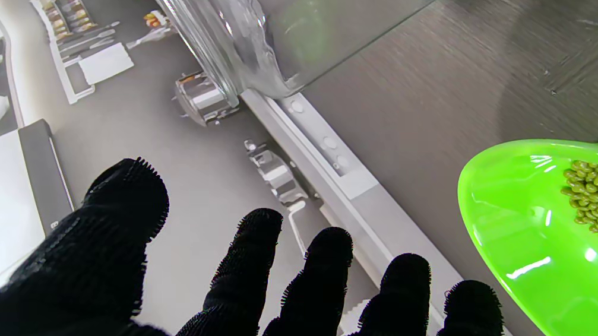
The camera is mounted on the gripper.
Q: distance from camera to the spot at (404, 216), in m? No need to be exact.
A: 0.50
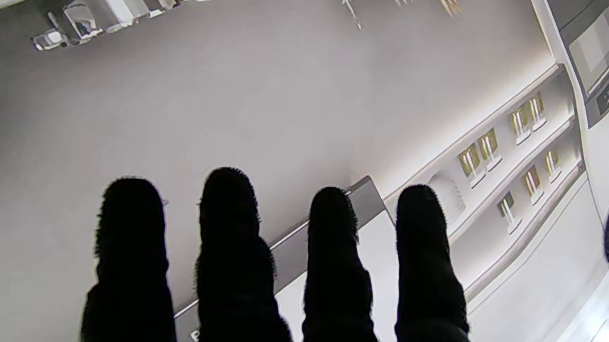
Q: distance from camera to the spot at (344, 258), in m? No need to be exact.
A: 0.12
